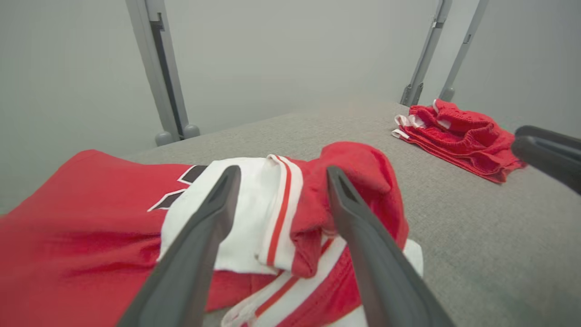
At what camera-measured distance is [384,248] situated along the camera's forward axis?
0.06 meters

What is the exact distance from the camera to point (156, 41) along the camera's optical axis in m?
0.47

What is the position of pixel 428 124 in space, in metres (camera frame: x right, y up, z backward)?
(0.215, 0.049, -0.343)

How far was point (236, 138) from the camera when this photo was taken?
321 mm

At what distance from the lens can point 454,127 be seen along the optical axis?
31.6 centimetres

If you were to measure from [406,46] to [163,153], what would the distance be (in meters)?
1.04

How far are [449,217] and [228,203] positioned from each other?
0.749ft

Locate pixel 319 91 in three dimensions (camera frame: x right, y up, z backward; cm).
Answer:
(10.6, 23.0, -79.4)

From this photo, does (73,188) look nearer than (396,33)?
Yes

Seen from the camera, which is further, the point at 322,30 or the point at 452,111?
the point at 322,30

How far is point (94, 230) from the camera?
0.511ft

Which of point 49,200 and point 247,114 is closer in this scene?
point 49,200

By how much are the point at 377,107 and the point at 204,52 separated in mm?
414

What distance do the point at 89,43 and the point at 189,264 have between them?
54.2 centimetres

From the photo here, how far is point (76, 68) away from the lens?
1.332 feet

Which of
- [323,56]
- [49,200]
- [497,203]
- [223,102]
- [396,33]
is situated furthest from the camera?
[396,33]

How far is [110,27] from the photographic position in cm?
40.6

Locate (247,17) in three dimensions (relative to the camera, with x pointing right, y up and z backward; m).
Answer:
(-0.104, 0.335, -0.536)

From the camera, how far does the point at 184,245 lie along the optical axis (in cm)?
6.6

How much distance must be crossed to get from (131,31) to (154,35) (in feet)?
0.14

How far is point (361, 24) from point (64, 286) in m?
0.89

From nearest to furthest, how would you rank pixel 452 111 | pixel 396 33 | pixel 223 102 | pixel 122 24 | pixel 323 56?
pixel 452 111, pixel 122 24, pixel 223 102, pixel 323 56, pixel 396 33

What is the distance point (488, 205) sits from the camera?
23.5 cm
